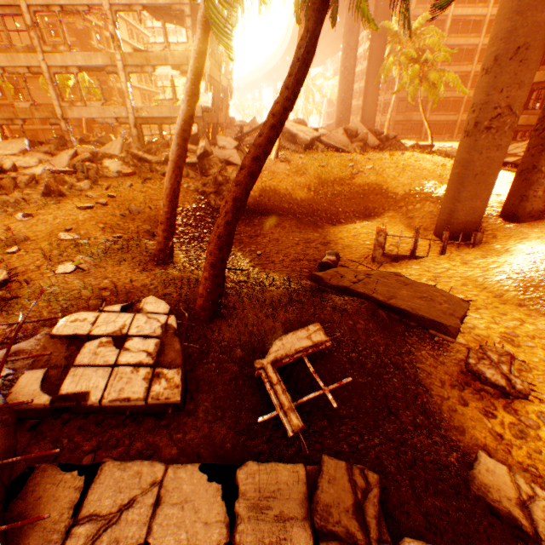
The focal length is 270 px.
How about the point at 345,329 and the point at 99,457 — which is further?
the point at 345,329

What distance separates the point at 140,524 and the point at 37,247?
7.24 metres

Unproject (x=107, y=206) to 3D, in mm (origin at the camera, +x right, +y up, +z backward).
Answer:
(-6061, 2428, -10023)

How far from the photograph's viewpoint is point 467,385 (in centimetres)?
548

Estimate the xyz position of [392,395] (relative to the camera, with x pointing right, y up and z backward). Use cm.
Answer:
(216, -221, -489)

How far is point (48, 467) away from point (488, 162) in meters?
15.1

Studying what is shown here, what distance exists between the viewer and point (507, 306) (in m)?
7.96

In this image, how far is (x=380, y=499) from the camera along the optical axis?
10.5 ft

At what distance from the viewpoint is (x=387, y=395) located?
4.88 m

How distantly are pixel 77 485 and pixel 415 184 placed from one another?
1882 centimetres

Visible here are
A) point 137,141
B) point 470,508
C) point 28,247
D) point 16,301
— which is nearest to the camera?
point 470,508

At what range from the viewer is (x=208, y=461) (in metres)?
3.55

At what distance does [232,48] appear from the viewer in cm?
507

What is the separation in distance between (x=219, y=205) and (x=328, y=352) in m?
10.7

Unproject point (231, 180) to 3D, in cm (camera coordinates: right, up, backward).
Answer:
(-227, 504, -1500)

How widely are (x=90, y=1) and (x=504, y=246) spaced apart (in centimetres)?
2620

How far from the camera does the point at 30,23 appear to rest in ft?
55.7

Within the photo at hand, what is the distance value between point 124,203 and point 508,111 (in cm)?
1471

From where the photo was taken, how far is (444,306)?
6746 millimetres

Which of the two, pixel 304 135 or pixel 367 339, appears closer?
pixel 367 339

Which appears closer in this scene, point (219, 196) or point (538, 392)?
point (538, 392)

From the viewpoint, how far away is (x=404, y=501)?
10.5 feet

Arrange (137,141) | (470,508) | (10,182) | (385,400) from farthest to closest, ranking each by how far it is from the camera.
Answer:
1. (137,141)
2. (10,182)
3. (385,400)
4. (470,508)
